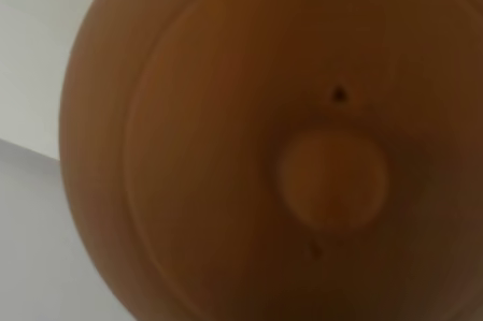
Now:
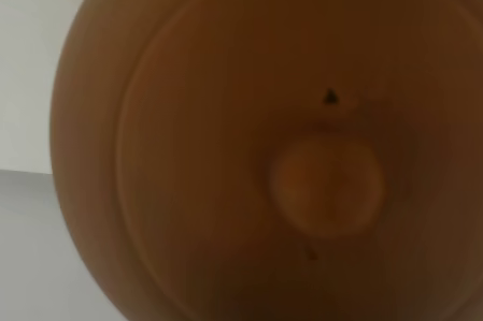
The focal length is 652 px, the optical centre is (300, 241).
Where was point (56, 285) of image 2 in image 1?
out of view
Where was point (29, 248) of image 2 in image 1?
out of view
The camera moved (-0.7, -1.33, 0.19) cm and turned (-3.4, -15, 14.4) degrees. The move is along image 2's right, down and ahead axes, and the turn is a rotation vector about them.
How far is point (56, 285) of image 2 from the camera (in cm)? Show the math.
Same point in image 1: out of view, so can't triangulate
Estimated depth ≈ 32.8 cm
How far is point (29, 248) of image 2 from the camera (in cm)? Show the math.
Same point in image 1: out of view, so can't triangulate
Estimated depth ≈ 32.3 cm
